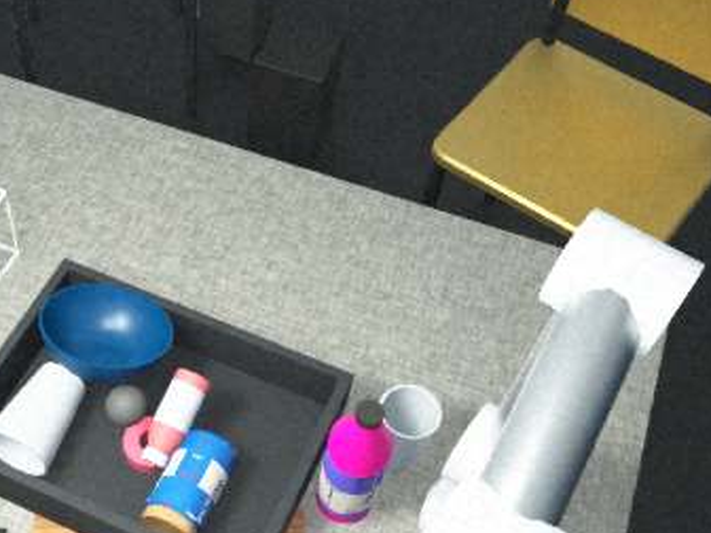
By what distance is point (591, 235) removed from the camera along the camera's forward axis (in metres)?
0.924

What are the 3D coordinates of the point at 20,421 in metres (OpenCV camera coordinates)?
(-0.381, 0.176, 1.128)

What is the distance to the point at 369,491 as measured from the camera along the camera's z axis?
3.765ft

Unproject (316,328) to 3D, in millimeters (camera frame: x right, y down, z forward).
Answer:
(-53, 84, 1374)

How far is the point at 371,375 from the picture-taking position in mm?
1341

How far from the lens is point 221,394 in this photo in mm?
1285

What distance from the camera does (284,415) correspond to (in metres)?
1.279

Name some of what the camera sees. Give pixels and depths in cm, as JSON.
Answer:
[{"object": "cup", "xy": [409, 419], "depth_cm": 125.7}, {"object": "ball", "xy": [125, 405], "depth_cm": 118.5}]

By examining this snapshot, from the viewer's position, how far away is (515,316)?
4.697 ft

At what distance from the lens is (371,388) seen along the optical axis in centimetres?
132.9

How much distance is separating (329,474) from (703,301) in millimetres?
1499

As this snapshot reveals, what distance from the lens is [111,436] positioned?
4.022ft
